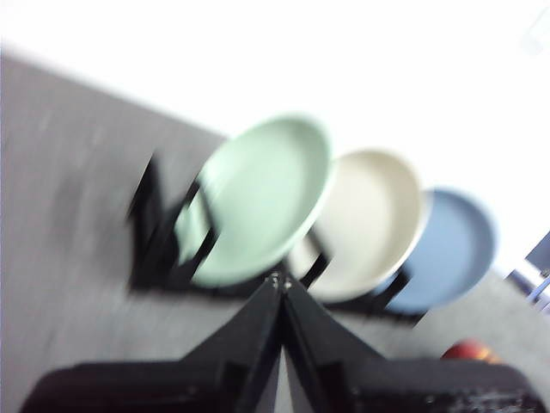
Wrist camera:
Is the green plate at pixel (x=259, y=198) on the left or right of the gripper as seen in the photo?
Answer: left
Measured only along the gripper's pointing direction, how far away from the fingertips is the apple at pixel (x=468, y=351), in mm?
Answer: 245 mm
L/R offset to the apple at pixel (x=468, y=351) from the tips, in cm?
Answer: right: 21.2 cm
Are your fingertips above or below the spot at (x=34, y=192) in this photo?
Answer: below
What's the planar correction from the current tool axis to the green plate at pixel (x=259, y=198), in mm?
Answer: left: 24 mm and down: 64 mm
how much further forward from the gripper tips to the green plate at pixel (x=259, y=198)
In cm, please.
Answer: 27.5 cm
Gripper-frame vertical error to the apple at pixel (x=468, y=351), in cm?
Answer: down: 23.8 cm
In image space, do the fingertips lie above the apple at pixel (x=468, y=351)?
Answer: yes
